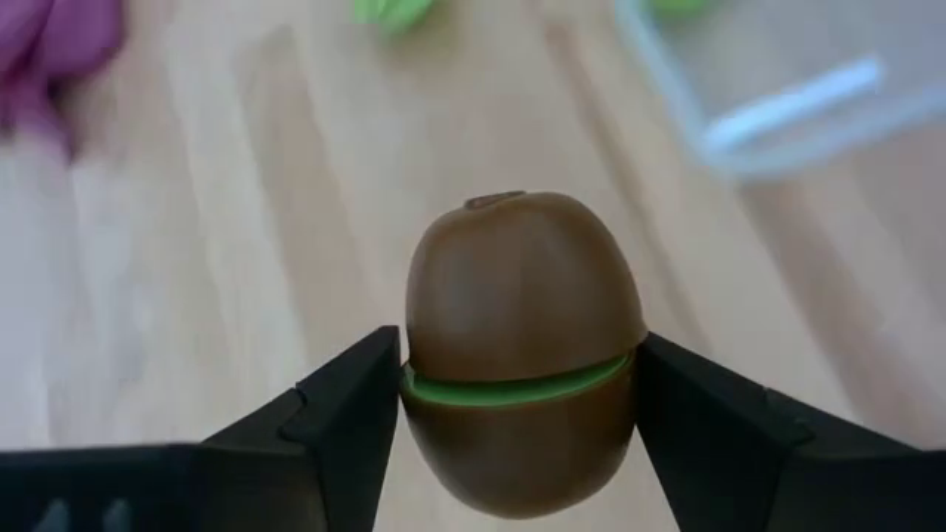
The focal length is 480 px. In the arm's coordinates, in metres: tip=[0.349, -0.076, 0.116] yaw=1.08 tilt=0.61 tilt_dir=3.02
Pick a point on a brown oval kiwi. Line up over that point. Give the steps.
Brown oval kiwi: pixel (521, 348)
Where the gripper would land: (521, 354)
Offset right in the image: about 0.003 m
Offset up in the image: about 0.001 m
Image right, in the arm's axes = (cos(yaw), sin(yaw)) = (cos(1.08), sin(1.08)) = (0.471, 0.882)
Image up, in the arm's axes = (-sin(yaw), cos(yaw)) = (-0.882, 0.471)
Move = offset right * image right + offset up * image up = 0.003 * (0.471, 0.882) + 0.001 * (-0.882, 0.471) = (0.001, 0.003) m
Goal = tip + move = (0.349, -0.076) + (0.001, 0.003) = (0.350, -0.073) m
Distance to move = sqrt(0.001^2 + 0.003^2) = 0.003 m
Already lined up (within 0.02 m)? 0.003 < 0.02, so yes
